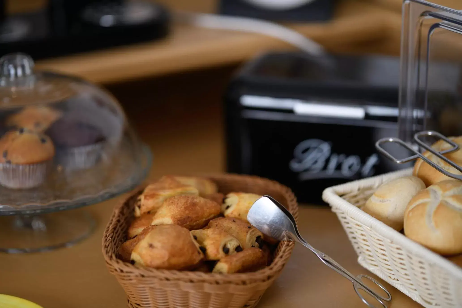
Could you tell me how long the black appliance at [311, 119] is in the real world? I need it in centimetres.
31.0 centimetres.
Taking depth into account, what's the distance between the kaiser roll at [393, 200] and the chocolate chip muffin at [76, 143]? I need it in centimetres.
40.1 centimetres.
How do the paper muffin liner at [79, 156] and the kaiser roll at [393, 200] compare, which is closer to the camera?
The kaiser roll.
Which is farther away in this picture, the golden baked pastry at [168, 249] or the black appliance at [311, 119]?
The black appliance.
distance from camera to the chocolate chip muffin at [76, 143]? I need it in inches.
39.2 inches.
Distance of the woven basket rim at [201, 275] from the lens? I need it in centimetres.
77.7 centimetres.
